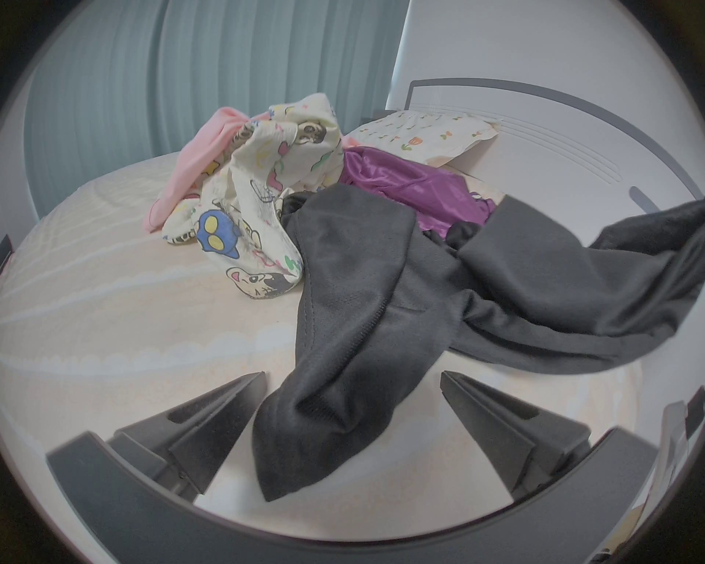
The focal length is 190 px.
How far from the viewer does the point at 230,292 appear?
123 mm

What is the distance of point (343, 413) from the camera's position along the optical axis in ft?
0.240

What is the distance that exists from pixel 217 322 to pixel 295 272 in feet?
0.199

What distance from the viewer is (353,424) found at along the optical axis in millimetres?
72

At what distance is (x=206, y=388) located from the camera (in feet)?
0.249

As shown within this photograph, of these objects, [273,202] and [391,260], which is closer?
[391,260]

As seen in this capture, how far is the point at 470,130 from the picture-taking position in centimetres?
49.2

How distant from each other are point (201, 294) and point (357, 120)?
5.332ft

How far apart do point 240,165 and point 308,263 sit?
0.108m

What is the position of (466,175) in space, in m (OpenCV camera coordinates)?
(0.460, -0.426, 0.631)

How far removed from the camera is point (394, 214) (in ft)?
0.493

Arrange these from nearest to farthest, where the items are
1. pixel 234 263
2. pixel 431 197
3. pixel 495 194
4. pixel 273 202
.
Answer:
pixel 234 263, pixel 273 202, pixel 431 197, pixel 495 194

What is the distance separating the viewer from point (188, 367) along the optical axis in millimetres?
81

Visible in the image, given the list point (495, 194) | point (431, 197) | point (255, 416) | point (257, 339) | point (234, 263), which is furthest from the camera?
point (495, 194)

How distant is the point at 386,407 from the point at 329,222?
12.3cm

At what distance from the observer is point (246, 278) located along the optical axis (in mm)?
116

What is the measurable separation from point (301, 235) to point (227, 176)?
97mm

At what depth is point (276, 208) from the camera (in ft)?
0.516

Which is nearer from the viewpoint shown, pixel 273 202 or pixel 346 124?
pixel 273 202

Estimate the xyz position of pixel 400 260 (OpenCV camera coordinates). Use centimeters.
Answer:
(3.2, -1.4, 12.5)

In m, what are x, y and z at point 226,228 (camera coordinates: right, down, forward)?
(-0.095, -0.040, 0.125)

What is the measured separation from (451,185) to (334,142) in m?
0.154

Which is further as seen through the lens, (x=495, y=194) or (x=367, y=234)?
(x=495, y=194)
